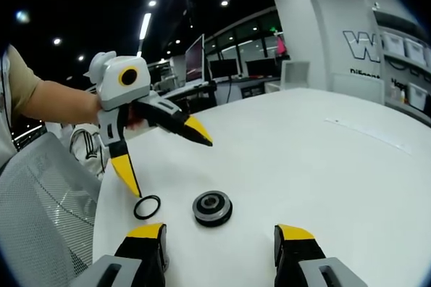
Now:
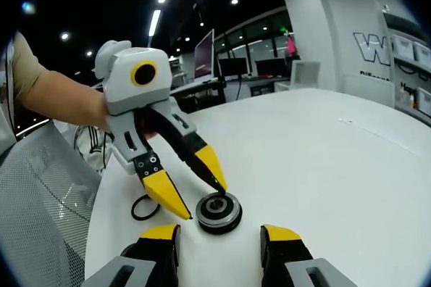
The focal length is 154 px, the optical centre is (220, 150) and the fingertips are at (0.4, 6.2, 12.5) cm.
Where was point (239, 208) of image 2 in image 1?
[229, 204]
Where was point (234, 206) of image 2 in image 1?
[225, 202]
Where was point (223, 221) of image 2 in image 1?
[216, 215]
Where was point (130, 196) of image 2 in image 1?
[131, 197]
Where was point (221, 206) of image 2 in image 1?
[214, 202]
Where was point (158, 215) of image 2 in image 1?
[158, 213]
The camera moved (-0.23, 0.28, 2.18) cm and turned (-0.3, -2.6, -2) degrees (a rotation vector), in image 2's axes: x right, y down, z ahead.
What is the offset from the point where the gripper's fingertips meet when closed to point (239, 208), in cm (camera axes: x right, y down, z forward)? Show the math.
Match in image 1: (229, 204)
Lens distortion: small
Corrected for the turn = (229, 204) rotated by (0.3, 2.6, 2) degrees = (234, 204)
Disparity in x = 234 - 239 = -5 px, too small to triangulate
Estimated depth ~ 13.4 cm
Right of the camera ~ 1.7 cm
Down from the camera ~ 5.4 cm
From the fingertips = (right, down, depth) - fingertips = (1.7, 5.4, 13.4) - (0.4, 6.2, 12.5) = (1.3, -0.8, 0.9) cm
Would the fingertips close on that exact spot? maybe
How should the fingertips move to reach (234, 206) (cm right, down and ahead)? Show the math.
Match in image 1: (225, 202)
Lens distortion: small
Corrected for the turn = (225, 202) rotated by (0.3, 2.6, 2) degrees = (230, 201)
Disparity in y = 201 - 206 = -5 px, too small to triangulate
Estimated depth ~ 13.3 cm
Right of the camera ~ 1.2 cm
Down from the camera ~ 5.2 cm
From the fingertips = (right, down, depth) - fingertips = (1.2, 5.2, 13.3) - (0.4, 6.2, 12.5) = (0.8, -1.0, 0.8) cm
Would the fingertips close on that exact spot? maybe
